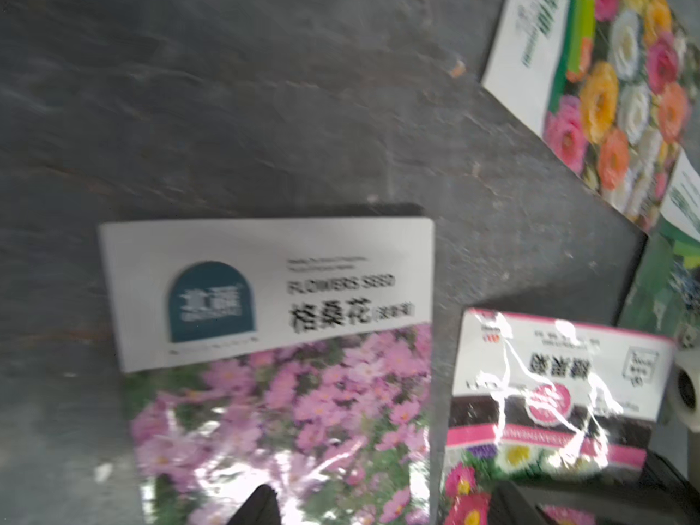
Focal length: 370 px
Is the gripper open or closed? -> The gripper is open.
The pink-flower packet near column 273, row 380 sits on which side of the fingers, left or right? Tell me briefly. -> Left, I think.
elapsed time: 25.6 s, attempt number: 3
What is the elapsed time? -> The elapsed time is 25.6 s.
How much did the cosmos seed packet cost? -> Can't tell from the photo
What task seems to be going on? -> Picking up or sorting seed packets
